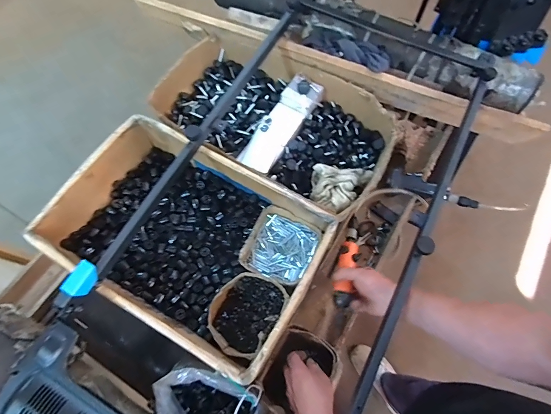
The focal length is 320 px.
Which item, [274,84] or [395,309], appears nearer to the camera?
[395,309]

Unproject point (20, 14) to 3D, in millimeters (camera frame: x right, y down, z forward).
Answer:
(-1514, -1140, 1916)

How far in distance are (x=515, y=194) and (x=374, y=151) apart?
40.85 inches

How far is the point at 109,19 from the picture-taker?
6.146ft

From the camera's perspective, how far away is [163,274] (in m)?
0.720

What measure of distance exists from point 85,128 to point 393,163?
168.1cm

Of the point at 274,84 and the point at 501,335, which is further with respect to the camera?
the point at 274,84

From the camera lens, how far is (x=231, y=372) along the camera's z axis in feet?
1.768

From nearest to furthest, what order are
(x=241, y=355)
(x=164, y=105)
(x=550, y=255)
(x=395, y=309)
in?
1. (x=395, y=309)
2. (x=241, y=355)
3. (x=164, y=105)
4. (x=550, y=255)

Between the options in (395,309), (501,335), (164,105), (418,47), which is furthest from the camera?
(164,105)

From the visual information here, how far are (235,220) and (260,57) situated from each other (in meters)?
0.378

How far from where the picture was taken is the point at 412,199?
859 millimetres

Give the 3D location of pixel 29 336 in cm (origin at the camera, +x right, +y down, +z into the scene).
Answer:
(-42.9, 22.5, 56.2)

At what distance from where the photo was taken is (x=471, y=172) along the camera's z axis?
1.540 m

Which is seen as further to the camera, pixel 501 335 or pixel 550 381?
pixel 501 335

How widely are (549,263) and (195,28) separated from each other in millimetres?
1792

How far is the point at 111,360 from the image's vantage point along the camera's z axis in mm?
772

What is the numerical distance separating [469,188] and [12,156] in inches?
93.08

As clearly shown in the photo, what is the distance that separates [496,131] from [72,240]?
1028mm

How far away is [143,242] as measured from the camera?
2.427 ft

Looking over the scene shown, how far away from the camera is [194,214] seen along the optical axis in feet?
2.547

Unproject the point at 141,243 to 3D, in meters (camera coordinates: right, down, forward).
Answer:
(-0.306, 0.084, 0.737)

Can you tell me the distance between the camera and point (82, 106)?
6.029 ft
